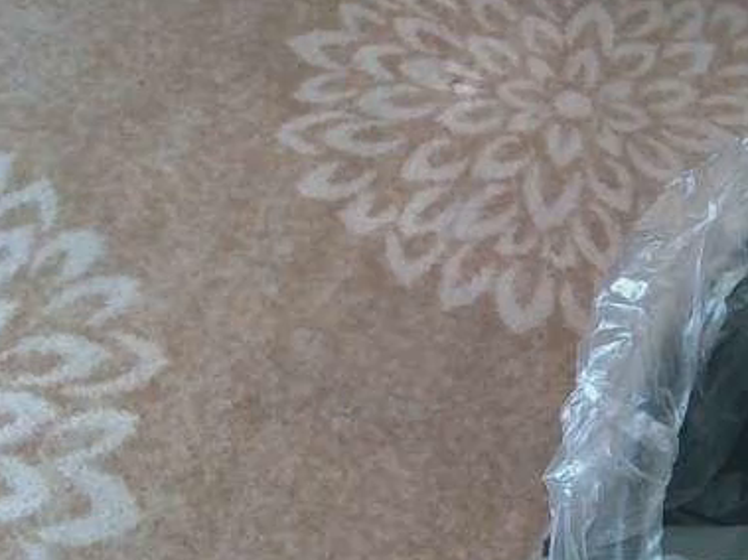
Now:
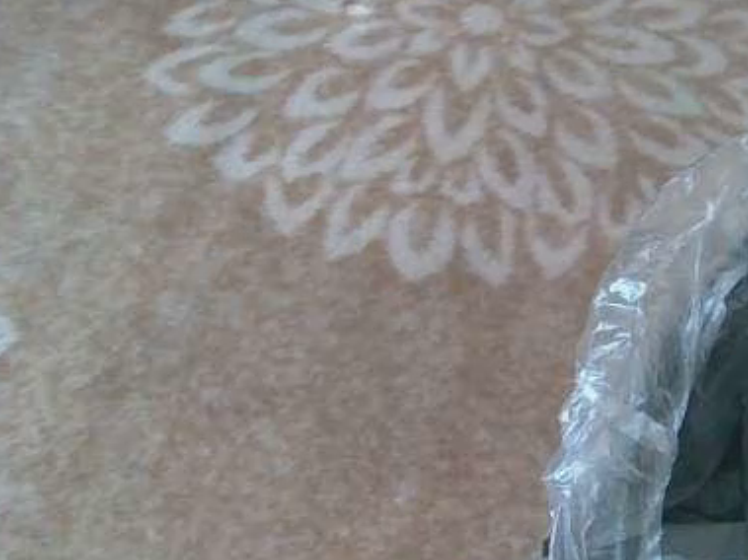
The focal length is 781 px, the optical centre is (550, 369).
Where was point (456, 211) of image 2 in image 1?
[555, 273]
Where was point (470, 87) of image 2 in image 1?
[564, 164]
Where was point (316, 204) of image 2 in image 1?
[431, 259]
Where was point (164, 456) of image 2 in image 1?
[300, 476]
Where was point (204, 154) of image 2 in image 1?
[331, 209]
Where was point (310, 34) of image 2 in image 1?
[423, 108]
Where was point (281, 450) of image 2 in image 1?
[404, 477]
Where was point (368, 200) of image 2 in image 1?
[476, 258]
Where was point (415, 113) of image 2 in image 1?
[516, 184]
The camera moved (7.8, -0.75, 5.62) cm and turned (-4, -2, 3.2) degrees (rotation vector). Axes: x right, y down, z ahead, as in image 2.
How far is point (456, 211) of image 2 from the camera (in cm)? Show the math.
Same point in image 1: (555, 273)
Lens distortion: small
Corrected for the turn = (555, 273) rotated by (4, 2, -3.2) degrees = (576, 216)
Parallax in x = 576 - 456 = 120 px
Pixels from centre = 576 - 550 = 26 px
Depth = (focal length * move right - pixels from centre * move ahead) / parallax = (781 * 7.8 - 26 * 5.62) / 120 = (6091.8 - 146.12) / 120 = 5945.68 / 120 = 49.5 cm
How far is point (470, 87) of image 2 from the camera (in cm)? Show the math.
Same point in image 1: (564, 164)
Lens distortion: small
Corrected for the turn = (564, 164) rotated by (4, 2, -3.2) degrees = (579, 103)
Parallax in x = 579 - 470 = 109 px
Pixels from centre = 579 - 550 = 29 px
Depth = (focal length * move right - pixels from centre * move ahead) / parallax = (781 * 7.8 - 29 * 5.62) / 109 = (6091.8 - 162.98) / 109 = 5928.82 / 109 = 54.4 cm
